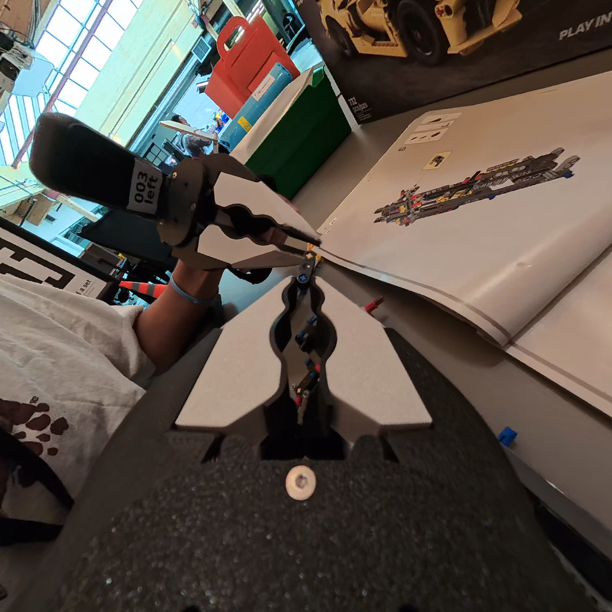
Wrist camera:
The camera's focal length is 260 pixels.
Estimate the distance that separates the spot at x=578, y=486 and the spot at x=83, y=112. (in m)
About 7.320 m
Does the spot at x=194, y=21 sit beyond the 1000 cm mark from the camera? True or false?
False
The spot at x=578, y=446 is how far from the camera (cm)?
About 10.9 cm
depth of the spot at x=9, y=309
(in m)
About 0.301 m
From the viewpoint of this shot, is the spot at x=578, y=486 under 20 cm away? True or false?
True
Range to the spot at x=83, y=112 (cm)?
About 478.4 cm
